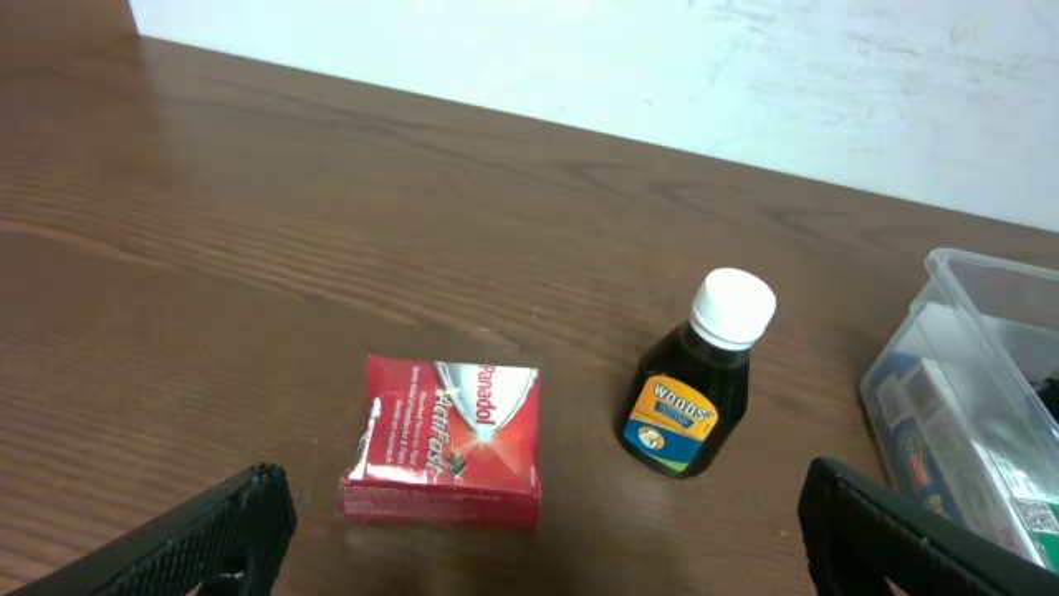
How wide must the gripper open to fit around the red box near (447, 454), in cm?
7.6
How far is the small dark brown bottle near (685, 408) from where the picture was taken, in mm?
244
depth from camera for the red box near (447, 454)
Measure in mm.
233
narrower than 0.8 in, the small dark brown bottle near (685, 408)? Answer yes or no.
no
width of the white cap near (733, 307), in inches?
1.2
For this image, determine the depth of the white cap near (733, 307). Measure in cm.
21.4
